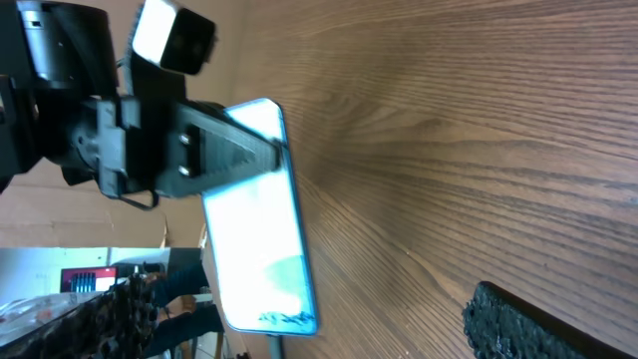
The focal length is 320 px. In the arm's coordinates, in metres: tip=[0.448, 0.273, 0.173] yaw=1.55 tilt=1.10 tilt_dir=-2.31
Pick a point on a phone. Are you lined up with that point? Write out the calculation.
Phone: at (251, 207)
Where the gripper would land if lowered vertically: (560, 271)
Offset right in the picture ≈ -0.120 m
Offset up in the picture ≈ 0.039 m
Picture right, in the arm's axes = (cos(yaw), sin(yaw)) = (cos(1.55), sin(1.55)) = (0.021, 1.000)
Picture up, in the arm's axes = (-sin(yaw), cos(yaw)) = (-1.000, 0.021)
Move = offset right * picture right + offset up * picture up = -0.120 * (0.021, 1.000) + 0.039 * (-1.000, 0.021) = (-0.042, -0.119) m
Target = tip + move = (0.448, 0.273) + (-0.042, -0.119) = (0.406, 0.154) m
Length of the move = sqrt((-0.042)^2 + (-0.119)^2) = 0.126 m
Lined up (within 0.02 m)? 0.126 >= 0.02, so no
